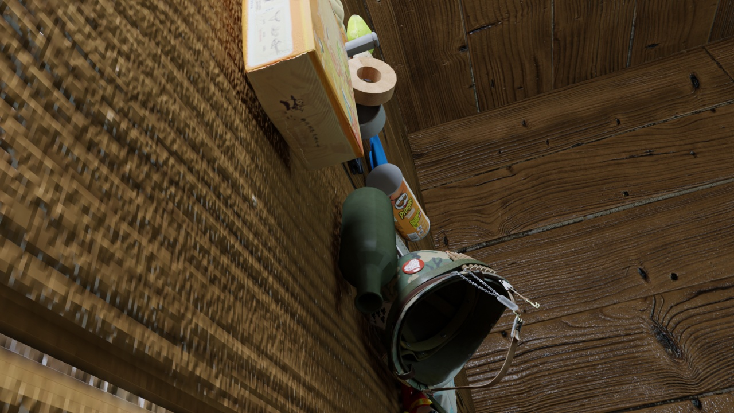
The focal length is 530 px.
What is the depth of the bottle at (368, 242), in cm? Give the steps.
Opposite edges: (368, 187), (367, 313)
Real size parallel to the image plane ~ 15.8 cm
Size in the image = sqrt((368 - 367)**2 + (313 - 187)**2) = 126 px
Distance from the camera = focal length * real size / size in the image = 530 * 15.8 / 126 = 66.5 cm
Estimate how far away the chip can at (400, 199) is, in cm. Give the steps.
Opposite edges: (375, 167), (424, 237)
Real size parallel to the image plane ~ 18.0 cm
Size in the image = sqrt((424 - 375)**2 + (237 - 167)**2) = 85 px
Distance from the camera = focal length * real size / size in the image = 530 * 18.0 / 85 = 112.2 cm
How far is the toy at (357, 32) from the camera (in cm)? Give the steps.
Opposite edges: (356, 14), (362, 56)
Real size parallel to the image plane ~ 7.8 cm
Size in the image = sqrt((362 - 356)**2 + (56 - 14)**2) = 42 px
Distance from the camera = focal length * real size / size in the image = 530 * 7.8 / 42 = 98.4 cm
